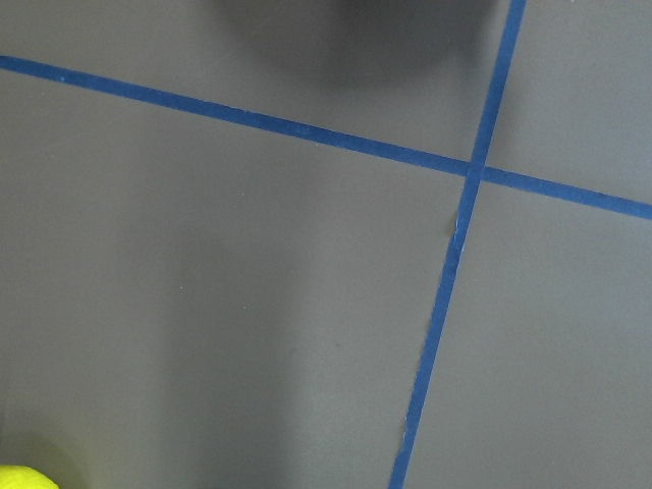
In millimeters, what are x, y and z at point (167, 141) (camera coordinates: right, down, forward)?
(-110, -70, 324)

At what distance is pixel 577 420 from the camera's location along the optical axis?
333 millimetres

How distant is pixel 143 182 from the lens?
0.326 m

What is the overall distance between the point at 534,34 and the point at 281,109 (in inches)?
6.99

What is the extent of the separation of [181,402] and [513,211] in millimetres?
269

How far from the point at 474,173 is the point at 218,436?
0.258 m

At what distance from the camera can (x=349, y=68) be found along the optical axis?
0.319m

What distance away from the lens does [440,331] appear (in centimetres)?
33.0

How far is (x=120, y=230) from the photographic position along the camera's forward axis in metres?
0.328

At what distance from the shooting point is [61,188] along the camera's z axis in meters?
0.327

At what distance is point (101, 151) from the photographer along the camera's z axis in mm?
325

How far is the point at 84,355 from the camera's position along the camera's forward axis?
334 millimetres

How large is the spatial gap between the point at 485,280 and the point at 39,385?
1.065 ft

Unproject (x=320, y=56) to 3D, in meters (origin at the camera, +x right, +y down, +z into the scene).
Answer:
(-0.005, -0.126, 0.319)

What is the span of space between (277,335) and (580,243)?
0.219 m

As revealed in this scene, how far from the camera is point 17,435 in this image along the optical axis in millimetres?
338

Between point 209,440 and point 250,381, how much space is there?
5.2cm

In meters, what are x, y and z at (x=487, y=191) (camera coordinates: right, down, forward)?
(0.110, -0.036, 0.323)
